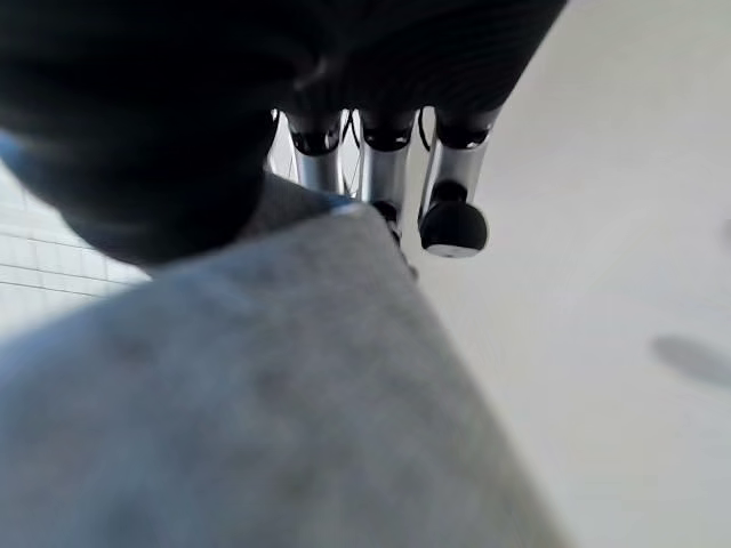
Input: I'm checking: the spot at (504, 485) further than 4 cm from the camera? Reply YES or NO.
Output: YES
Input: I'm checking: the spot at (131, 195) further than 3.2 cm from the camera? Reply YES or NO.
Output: YES
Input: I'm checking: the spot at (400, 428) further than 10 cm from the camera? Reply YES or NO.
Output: NO
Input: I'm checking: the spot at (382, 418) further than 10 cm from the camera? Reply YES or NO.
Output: NO
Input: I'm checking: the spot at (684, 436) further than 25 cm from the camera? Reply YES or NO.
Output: YES
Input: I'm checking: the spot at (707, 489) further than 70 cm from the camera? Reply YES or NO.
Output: NO
